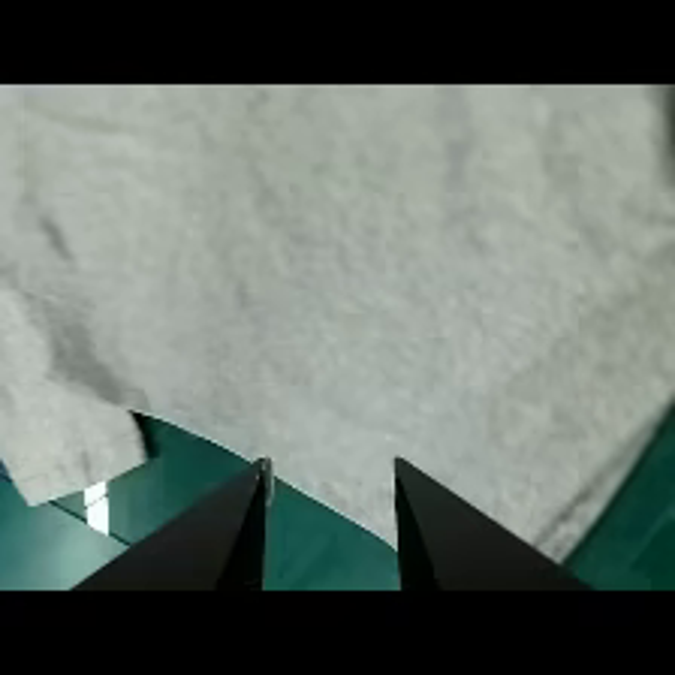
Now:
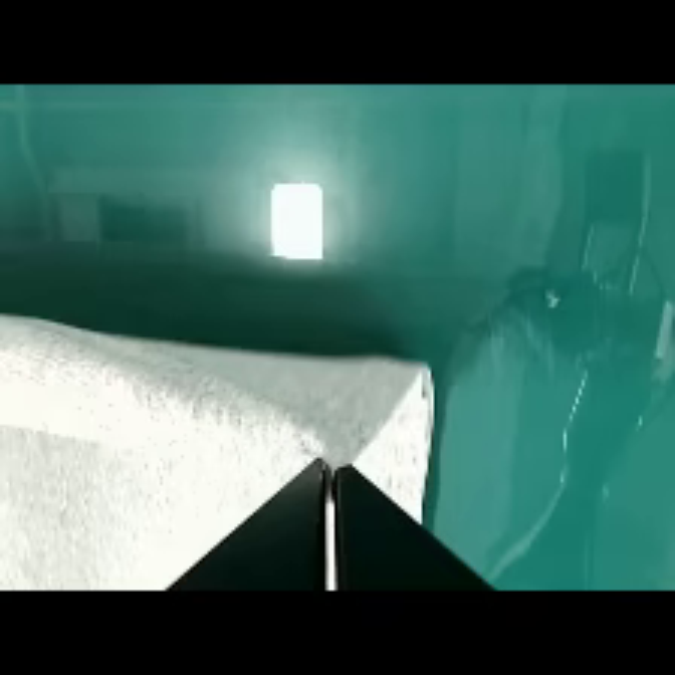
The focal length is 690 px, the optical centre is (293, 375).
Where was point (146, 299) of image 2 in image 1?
out of view
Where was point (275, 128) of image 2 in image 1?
out of view
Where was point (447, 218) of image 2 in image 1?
out of view
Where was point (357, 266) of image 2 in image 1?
out of view
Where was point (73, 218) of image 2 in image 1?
out of view
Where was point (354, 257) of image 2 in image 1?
out of view
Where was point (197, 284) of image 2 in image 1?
out of view
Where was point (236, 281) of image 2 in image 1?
out of view
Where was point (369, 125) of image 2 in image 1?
out of view
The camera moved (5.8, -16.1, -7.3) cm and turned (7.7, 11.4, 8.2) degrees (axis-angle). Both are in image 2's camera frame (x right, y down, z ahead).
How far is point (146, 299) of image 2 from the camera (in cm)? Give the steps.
Same point in image 1: out of view, so can't triangulate
Estimated depth ≈ 30.2 cm
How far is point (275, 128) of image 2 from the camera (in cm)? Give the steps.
Same point in image 1: out of view, so can't triangulate
Estimated depth ≈ 26.5 cm
